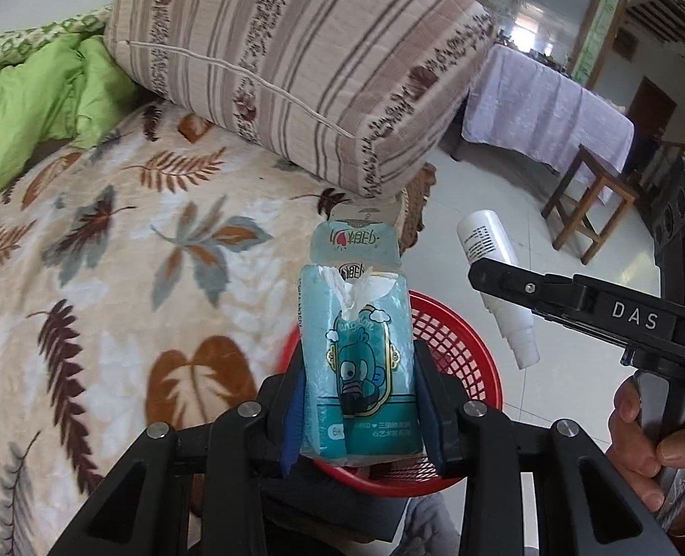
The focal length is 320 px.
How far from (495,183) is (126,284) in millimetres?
1805

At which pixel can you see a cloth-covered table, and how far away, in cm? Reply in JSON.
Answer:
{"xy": [548, 112], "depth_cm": 123.4}

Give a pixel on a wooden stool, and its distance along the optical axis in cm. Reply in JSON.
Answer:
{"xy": [589, 198], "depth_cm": 109.2}

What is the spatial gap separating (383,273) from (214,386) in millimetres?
195

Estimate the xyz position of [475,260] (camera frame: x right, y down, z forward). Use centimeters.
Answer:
(7.9, -1.0, 17.5)

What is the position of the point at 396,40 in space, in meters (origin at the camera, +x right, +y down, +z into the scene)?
(0.057, -0.269, 0.277)

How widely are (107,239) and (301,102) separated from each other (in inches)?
11.91

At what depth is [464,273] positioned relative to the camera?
1.03m

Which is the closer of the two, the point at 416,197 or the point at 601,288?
the point at 601,288

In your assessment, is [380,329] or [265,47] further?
[265,47]

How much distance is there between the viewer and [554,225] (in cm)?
142.9

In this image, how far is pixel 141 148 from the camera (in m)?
0.45

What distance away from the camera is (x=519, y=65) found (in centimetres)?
114.8

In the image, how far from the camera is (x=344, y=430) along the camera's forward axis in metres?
0.09

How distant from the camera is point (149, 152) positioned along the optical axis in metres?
0.44

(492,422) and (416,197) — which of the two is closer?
(492,422)

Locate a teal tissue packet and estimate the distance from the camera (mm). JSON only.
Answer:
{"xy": [359, 352], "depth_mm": 103}

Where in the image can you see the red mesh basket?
(466,352)

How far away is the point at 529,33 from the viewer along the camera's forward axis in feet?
6.69

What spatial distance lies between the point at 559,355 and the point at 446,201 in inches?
32.15

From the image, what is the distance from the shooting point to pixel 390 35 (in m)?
0.28
